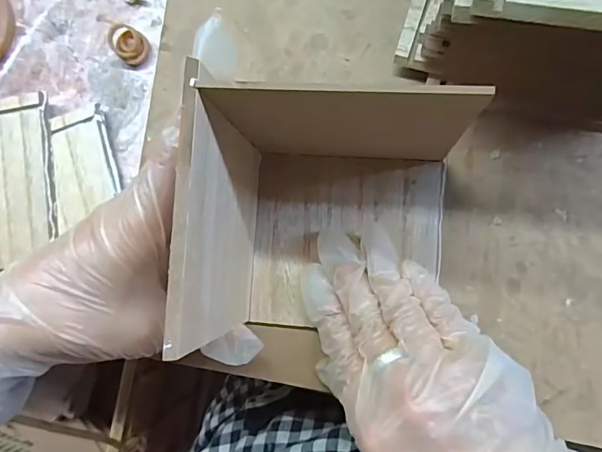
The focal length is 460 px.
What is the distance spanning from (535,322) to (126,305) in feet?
0.673

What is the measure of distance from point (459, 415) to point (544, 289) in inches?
3.84

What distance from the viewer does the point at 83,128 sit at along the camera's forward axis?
288mm

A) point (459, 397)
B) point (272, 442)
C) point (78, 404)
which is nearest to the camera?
point (459, 397)

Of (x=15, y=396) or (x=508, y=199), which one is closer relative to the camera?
(x=15, y=396)

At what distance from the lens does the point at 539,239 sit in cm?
24.4

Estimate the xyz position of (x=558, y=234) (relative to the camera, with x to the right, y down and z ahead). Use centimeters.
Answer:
(13.7, 0.4, 24.2)

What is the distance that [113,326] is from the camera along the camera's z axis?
20.0 cm

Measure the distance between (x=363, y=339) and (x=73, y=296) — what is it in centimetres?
13.3

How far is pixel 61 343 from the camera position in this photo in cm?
19.4

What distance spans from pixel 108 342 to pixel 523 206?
0.720ft

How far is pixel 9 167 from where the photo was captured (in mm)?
290

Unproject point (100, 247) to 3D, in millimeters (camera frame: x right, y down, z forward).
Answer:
(-87, 9, 197)

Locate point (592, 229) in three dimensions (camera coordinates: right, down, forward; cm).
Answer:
(15.4, 0.2, 24.0)

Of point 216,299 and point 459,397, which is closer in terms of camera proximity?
point 459,397

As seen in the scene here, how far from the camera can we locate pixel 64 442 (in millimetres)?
781

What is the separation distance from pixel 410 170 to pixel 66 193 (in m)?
0.211

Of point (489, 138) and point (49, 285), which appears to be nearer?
point (49, 285)

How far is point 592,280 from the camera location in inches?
9.33

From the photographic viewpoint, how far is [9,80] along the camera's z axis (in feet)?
0.998

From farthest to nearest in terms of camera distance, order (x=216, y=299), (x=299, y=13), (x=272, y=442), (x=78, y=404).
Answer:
1. (x=78, y=404)
2. (x=272, y=442)
3. (x=299, y=13)
4. (x=216, y=299)

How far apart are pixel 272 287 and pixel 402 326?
0.081m

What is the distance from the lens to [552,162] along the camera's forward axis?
0.808ft
